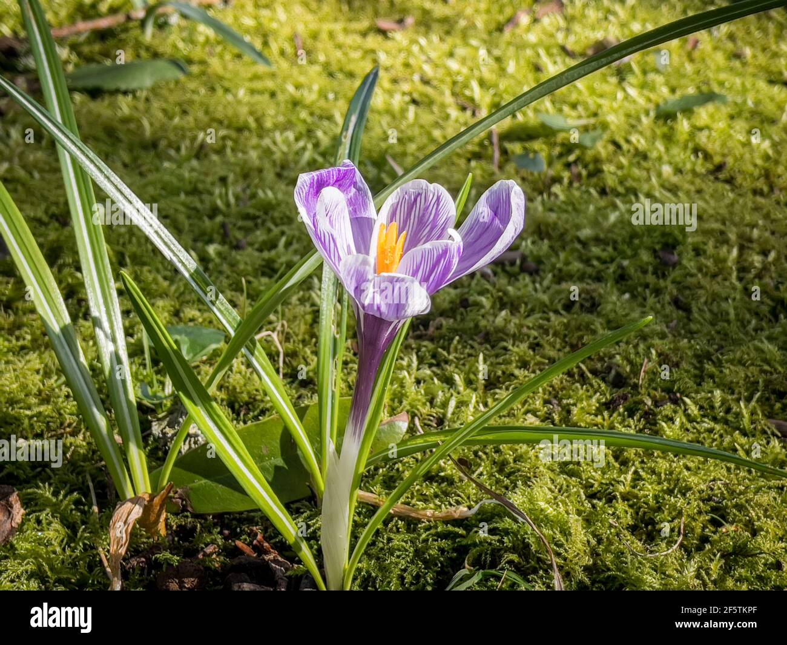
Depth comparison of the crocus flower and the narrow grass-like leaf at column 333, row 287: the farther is the narrow grass-like leaf.
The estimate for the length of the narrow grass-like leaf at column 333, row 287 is 11.9 centimeters.
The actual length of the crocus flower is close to 10.4 centimeters.
